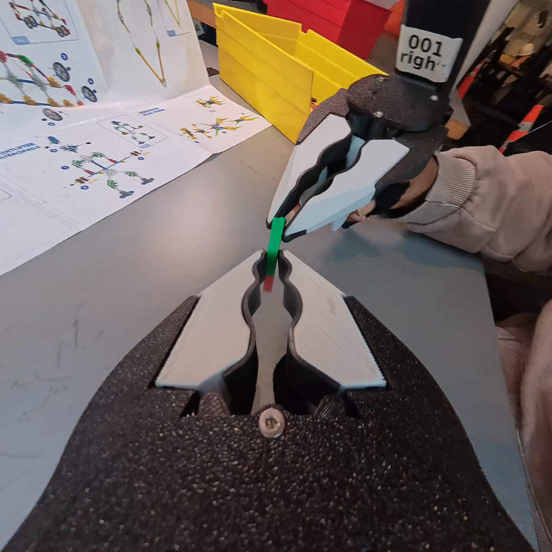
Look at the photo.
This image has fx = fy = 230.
Looking through the camera, pixel (288, 61) is about 0.337 m away.
In this image, the depth of pixel (352, 347) is roughly 0.075 m.
The range from the camera to pixel (110, 368) is 0.153 m.
The 3D distance between pixel (477, 352) and pixel (390, 327) comes to 0.097 m.
Looking at pixel (390, 327) and pixel (223, 469), the camera sits closer to pixel (223, 469).
From where the picture was taken, pixel (477, 352) is about 0.236 m away.
From where the picture was taken, pixel (518, 325) is about 0.283 m away.
